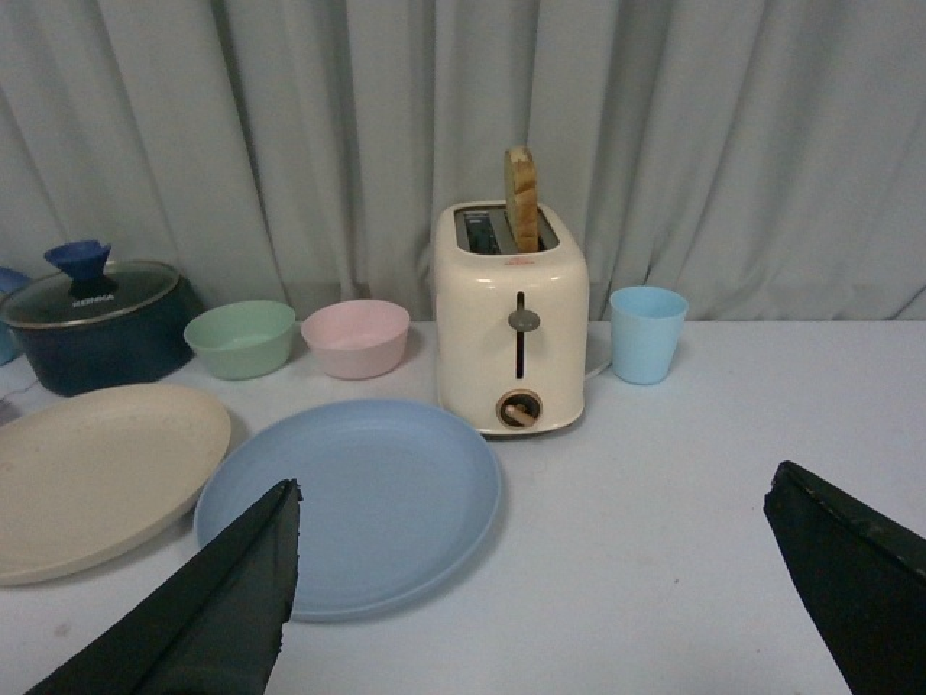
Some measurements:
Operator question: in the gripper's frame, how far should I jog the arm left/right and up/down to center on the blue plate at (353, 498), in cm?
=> 9.6 cm left; 25.8 cm down
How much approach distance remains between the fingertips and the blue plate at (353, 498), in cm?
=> approximately 26.2 cm
